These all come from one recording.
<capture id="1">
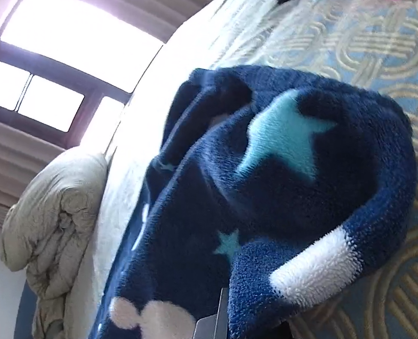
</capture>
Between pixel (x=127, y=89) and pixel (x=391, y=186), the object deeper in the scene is pixel (x=127, y=89).
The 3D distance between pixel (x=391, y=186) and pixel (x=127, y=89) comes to 3.01 meters.
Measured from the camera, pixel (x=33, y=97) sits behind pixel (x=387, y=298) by 2.31 meters.
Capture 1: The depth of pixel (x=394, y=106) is 0.09 meters.
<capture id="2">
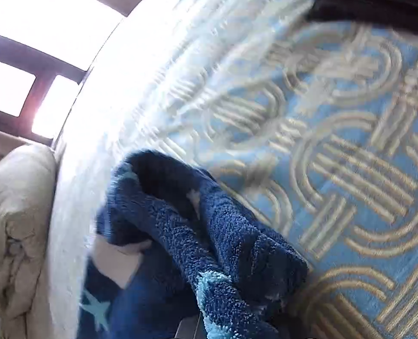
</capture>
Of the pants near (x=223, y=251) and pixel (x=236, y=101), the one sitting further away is pixel (x=236, y=101).
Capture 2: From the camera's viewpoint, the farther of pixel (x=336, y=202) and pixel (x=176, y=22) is pixel (x=176, y=22).
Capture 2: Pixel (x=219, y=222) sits 0.12 meters from the camera.
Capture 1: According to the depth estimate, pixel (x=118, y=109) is 2.78 meters from the camera.
